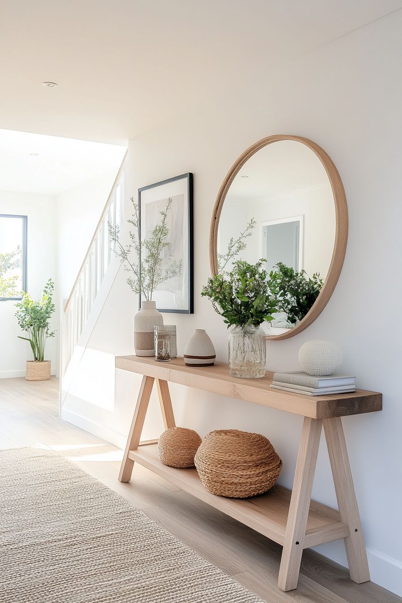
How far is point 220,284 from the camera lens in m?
2.64

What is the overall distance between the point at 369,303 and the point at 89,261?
3.32 m

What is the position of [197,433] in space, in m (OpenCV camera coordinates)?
(-0.02, 0.81, 3.38)

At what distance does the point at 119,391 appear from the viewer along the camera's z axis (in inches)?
169

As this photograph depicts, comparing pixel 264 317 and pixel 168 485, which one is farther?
pixel 168 485

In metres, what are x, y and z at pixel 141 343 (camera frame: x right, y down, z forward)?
(-0.37, 0.26, 3.43)

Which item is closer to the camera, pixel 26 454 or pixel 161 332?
pixel 161 332

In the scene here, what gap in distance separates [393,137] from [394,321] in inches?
28.8

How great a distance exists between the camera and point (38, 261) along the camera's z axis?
779 centimetres

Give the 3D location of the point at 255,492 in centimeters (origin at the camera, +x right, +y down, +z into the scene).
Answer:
(24, 85, 246)

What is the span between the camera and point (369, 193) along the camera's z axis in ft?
7.52

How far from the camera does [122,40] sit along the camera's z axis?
2.52m

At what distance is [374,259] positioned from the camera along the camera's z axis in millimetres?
2264

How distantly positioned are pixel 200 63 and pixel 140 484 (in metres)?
2.41

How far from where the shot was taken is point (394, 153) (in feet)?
7.18

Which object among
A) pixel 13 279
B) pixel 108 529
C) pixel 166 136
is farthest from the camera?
pixel 13 279

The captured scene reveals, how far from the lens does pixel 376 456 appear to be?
2.24 m

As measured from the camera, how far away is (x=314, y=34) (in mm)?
2420

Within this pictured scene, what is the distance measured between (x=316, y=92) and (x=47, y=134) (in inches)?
89.6

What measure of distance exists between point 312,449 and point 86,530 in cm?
121

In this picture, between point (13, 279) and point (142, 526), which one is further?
point (13, 279)

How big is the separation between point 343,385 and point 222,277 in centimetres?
95

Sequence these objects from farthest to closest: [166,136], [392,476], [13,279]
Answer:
[13,279], [166,136], [392,476]
